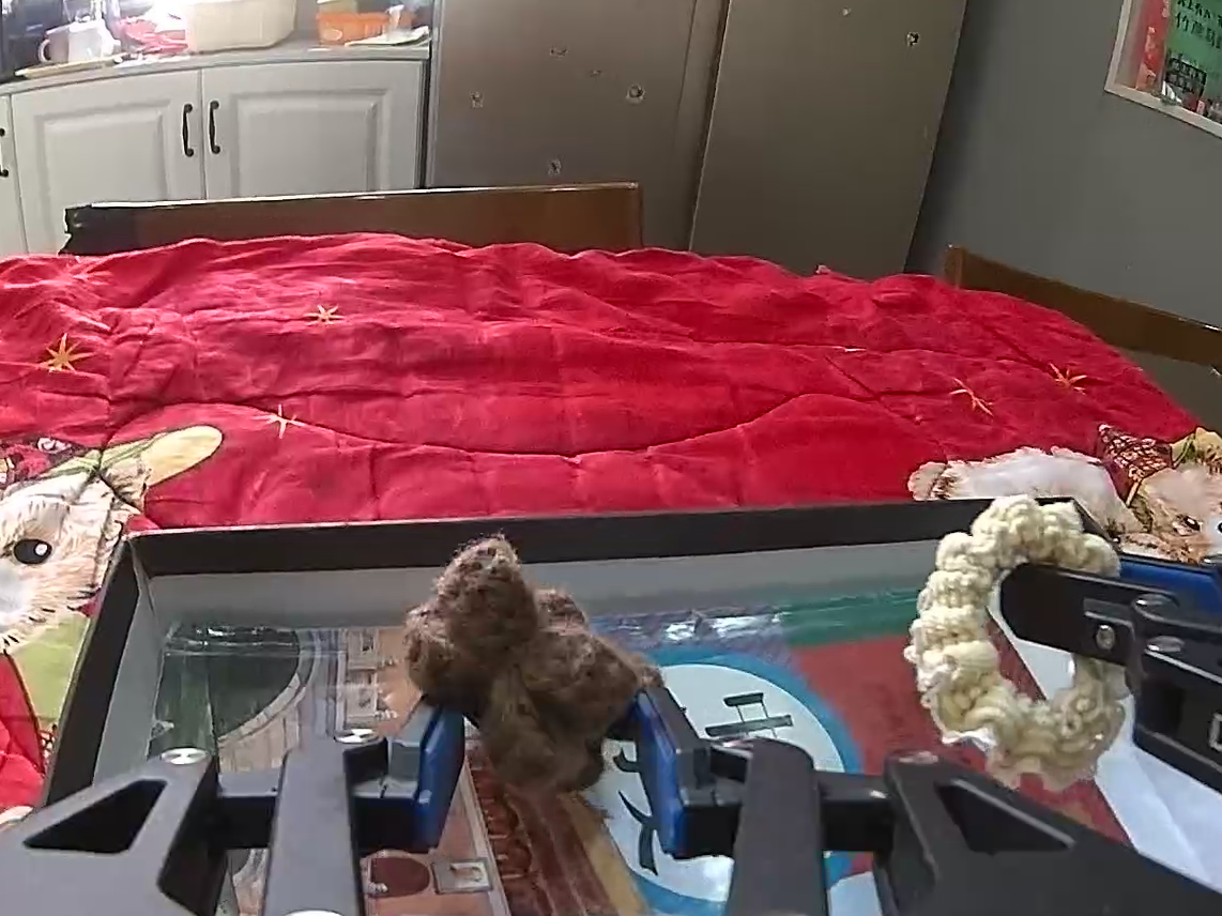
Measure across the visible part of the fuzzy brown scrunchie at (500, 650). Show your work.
True size ≈ 3.9 cm
Opposite edges: (431, 597), (601, 742)
Apparent size = √((601 − 431)² + (742 − 597)²) = 223 px
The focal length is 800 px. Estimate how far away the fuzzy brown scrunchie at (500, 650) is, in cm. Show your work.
Distance from the camera = focal length × true size ÷ apparent size = 800 × 3.9 ÷ 223 = 14.0 cm
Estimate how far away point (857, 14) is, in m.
1.079
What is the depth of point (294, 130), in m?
1.399
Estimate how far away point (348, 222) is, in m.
0.562
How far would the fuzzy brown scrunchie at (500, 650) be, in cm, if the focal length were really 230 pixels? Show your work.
Distance from the camera = focal length × true size ÷ apparent size = 230 × 3.9 ÷ 223 = 4.0 cm
